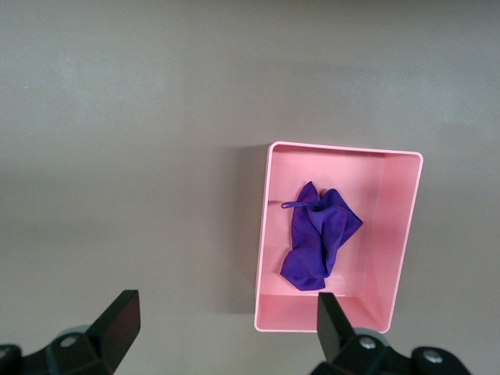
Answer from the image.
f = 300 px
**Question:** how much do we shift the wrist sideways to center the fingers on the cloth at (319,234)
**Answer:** Right by 13.5 cm.

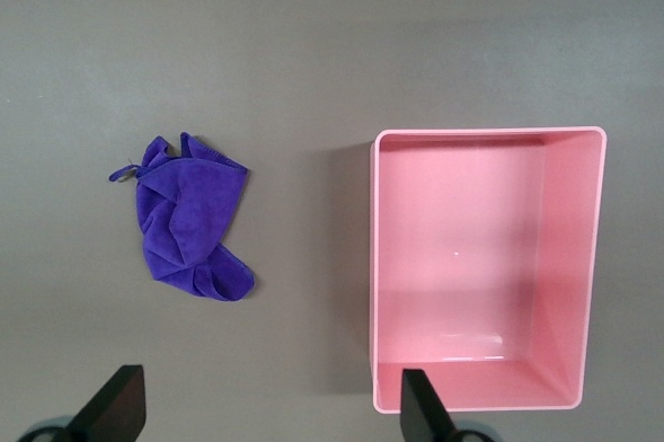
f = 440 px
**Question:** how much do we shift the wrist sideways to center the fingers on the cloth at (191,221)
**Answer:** Left by 12.5 cm.

